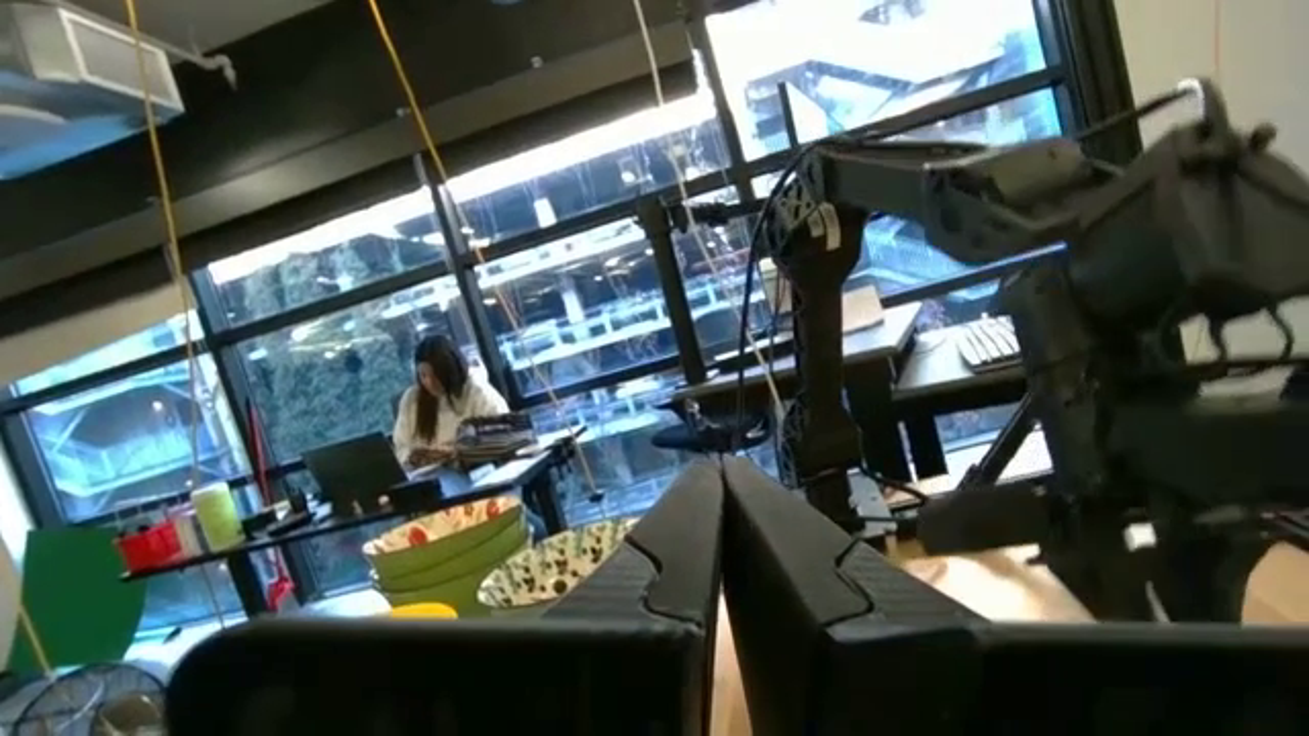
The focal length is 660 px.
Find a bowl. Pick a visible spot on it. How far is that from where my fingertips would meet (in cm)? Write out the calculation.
Where the fingertips would meet: at (722, 490), depth: about 11.0 cm
Bowl: at (434, 538), depth: about 44.9 cm
Forward = object depth - fingertip depth = 44.9 - 11.0 = 33.9 cm
Right of the fingertips: about -16.4 cm
Down from the fingertips: about 9.3 cm
Straight-line distance = sqrt(forward^2 + right^2 + down^2) = sqrt(33.9^2 + (-16.4)^2 + 9.3^2) = 38.8 cm
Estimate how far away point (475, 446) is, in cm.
233.8
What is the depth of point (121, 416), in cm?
351.9
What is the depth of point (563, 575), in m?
0.457
